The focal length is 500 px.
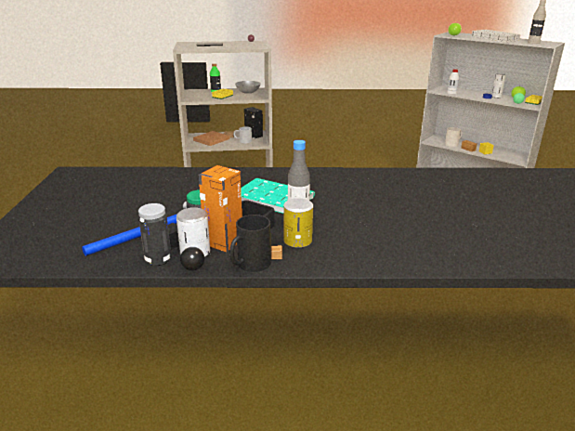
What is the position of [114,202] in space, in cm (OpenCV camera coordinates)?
(-52.1, -3.8, 150.3)

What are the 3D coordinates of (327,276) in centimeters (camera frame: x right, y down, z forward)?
(9.3, 14.2, 116.3)

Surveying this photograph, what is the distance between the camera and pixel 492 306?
2.152 meters

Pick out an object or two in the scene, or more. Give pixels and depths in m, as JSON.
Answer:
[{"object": "box", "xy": [221, 204], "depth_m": 1.197}, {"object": "jar", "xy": [154, 234], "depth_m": 1.154}, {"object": "can", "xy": [297, 222], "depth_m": 1.236}]

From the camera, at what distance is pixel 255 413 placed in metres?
1.647

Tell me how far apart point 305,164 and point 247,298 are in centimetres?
103.4

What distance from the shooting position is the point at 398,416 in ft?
5.376

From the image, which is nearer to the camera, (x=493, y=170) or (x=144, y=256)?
(x=144, y=256)

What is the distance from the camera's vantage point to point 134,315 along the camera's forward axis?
209.5 centimetres

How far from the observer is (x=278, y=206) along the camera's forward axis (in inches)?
57.00

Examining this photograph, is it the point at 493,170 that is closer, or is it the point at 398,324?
the point at 493,170

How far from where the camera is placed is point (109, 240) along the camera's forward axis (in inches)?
49.64

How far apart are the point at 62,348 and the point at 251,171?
3.317ft

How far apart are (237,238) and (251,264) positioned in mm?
79

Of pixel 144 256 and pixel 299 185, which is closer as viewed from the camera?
pixel 144 256

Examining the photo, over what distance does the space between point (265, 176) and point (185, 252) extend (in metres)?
0.598

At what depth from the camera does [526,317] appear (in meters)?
2.092

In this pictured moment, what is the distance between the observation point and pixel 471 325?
204.3 centimetres
